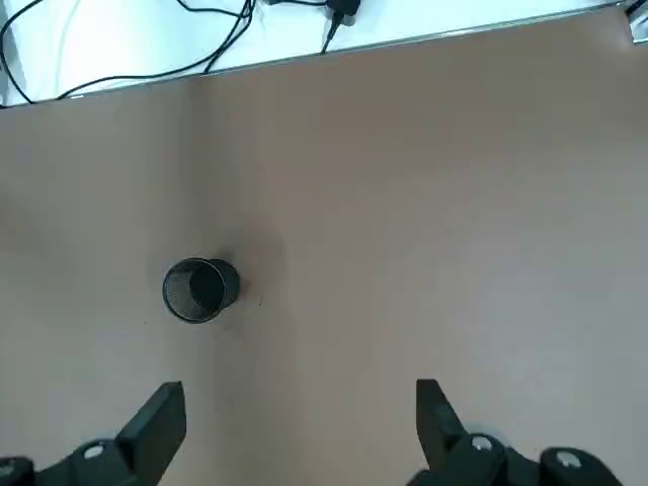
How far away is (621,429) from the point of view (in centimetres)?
60.2

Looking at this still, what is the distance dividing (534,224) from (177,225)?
1.861 feet

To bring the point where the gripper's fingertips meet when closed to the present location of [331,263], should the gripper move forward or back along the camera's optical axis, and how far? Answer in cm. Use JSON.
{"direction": "forward", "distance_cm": 46.7}

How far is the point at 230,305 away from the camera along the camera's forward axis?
610mm

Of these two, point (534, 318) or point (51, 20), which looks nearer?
point (534, 318)

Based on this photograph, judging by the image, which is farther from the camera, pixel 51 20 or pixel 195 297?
pixel 51 20

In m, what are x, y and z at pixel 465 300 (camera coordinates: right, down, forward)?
(0.220, 0.087, 0.615)

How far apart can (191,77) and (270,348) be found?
0.460 meters

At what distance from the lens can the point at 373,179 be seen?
62.4 cm

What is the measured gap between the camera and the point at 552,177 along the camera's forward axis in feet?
2.015

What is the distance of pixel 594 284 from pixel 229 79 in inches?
26.24

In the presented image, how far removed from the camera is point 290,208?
2.057 feet

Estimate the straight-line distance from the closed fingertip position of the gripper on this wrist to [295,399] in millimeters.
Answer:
502

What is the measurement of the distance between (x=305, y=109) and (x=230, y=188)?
0.175m

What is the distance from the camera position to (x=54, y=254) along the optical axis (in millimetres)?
637

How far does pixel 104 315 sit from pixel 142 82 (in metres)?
0.387

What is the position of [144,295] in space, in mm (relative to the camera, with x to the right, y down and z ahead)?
(-293, 81, 631)

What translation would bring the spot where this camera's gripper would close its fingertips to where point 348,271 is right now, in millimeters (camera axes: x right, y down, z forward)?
(46, -12, 466)

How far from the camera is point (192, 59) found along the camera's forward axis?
0.642m

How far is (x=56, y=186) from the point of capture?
64.0 cm

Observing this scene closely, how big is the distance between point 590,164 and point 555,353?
30.3 centimetres

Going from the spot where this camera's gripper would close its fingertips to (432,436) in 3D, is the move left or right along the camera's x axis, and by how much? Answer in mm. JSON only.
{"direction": "right", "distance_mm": 40}

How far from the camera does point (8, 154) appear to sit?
2.111 feet

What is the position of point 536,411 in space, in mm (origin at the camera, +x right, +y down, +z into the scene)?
(329, 261, 607)
